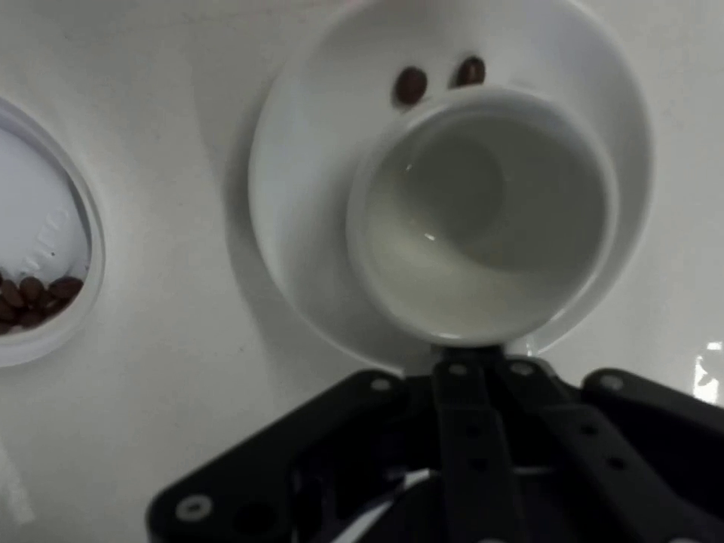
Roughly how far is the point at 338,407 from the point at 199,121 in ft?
0.354

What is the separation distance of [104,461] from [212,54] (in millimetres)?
160

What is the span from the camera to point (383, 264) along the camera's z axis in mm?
169

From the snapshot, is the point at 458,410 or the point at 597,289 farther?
the point at 597,289

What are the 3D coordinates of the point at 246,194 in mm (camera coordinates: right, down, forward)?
(-38, -25, 182)

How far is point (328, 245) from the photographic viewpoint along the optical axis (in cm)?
18.0

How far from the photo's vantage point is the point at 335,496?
109mm

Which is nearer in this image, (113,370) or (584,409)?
(584,409)

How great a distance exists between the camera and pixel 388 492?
0.394 ft

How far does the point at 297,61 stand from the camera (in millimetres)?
165

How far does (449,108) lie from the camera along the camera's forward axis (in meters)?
0.156

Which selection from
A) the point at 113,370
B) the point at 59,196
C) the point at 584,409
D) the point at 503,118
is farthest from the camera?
the point at 113,370

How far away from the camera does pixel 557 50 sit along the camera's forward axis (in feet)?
0.542

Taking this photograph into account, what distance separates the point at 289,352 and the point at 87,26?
0.122m

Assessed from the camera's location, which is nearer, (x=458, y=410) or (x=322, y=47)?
(x=458, y=410)

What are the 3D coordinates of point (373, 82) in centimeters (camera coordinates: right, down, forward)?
(0.4, -5.7, 16.8)

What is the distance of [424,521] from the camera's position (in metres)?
0.085

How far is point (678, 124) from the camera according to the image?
0.574 ft

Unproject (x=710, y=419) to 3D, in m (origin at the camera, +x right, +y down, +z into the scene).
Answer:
(0.067, 0.029, 0.107)

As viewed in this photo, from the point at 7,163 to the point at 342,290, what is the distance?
0.373 feet

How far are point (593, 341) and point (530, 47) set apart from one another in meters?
0.104

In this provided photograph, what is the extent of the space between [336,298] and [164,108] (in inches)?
3.19

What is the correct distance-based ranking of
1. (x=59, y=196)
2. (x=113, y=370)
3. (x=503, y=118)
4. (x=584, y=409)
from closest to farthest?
(x=584, y=409) < (x=503, y=118) < (x=59, y=196) < (x=113, y=370)
